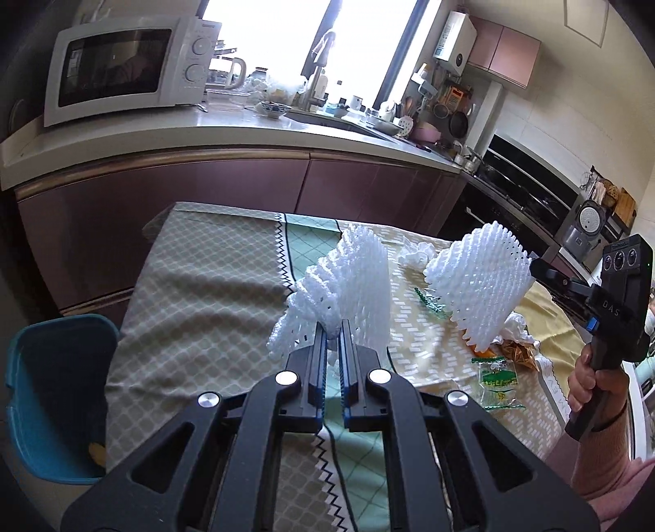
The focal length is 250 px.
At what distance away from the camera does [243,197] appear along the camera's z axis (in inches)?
21.96

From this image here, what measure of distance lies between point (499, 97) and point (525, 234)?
1250mm

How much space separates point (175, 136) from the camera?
1.143 feet

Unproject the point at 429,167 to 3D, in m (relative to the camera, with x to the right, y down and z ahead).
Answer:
(0.509, -0.498, 1.162)

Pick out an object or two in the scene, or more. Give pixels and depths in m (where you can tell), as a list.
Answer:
- cloth-covered bench (213, 287): 0.223 m
- white foam net (352, 287)

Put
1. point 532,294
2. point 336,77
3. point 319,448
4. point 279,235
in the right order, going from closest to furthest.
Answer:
point 319,448 < point 279,235 < point 532,294 < point 336,77

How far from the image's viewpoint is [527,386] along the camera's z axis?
24.5 centimetres

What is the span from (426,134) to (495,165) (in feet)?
2.136

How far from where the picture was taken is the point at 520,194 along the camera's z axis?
4.478ft

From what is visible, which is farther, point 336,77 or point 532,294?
point 336,77

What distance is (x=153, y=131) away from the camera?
31.3cm

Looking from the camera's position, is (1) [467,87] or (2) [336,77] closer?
(2) [336,77]

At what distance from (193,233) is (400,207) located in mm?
1101

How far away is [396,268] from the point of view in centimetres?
36.4

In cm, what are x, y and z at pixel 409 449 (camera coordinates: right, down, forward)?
(1.9, 4.5, 4.7)

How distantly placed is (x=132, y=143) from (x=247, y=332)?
0.389 meters

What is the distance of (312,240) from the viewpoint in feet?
1.133

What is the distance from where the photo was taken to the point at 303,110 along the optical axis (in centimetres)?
100.6
